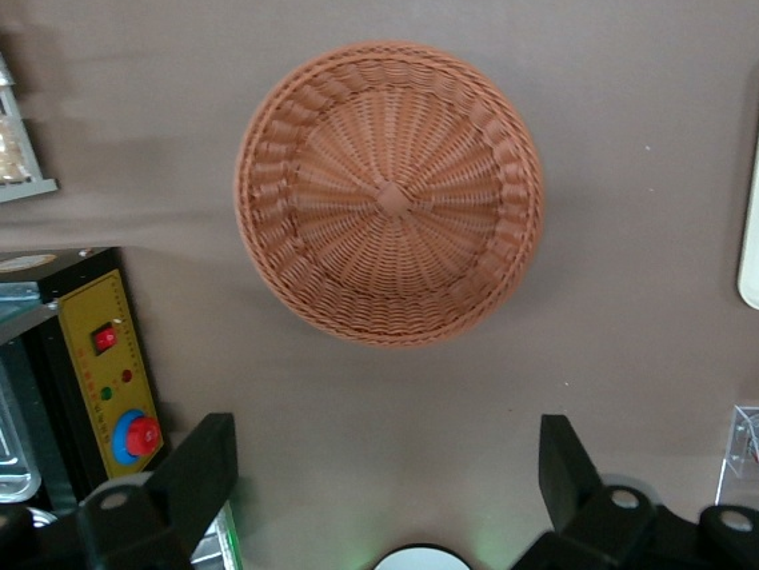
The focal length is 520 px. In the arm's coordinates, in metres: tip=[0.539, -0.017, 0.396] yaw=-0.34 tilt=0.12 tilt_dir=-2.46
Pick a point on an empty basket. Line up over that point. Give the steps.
Empty basket: pixel (391, 194)
Where the gripper would land: (440, 207)
Error right in the image ~ -0.051 m
Error up in the image ~ 0.014 m
Image right, in the arm's axes = (cos(yaw), sin(yaw)) = (cos(-0.34), sin(-0.34)) = (0.943, -0.333)
Image up, in the arm's axes = (-sin(yaw), cos(yaw)) = (0.333, 0.943)
Move = error right * image right + error up * image up = -0.051 * (0.943, -0.333) + 0.014 * (0.333, 0.943) = (-0.043, 0.030) m
New position = tip + move = (0.539, -0.017) + (-0.043, 0.030) = (0.496, 0.013) m
Distance to move = sqrt((-0.043)**2 + 0.030**2) = 0.052 m
Lined up before the move (within 0.02 m)? 0.052 >= 0.02, so no
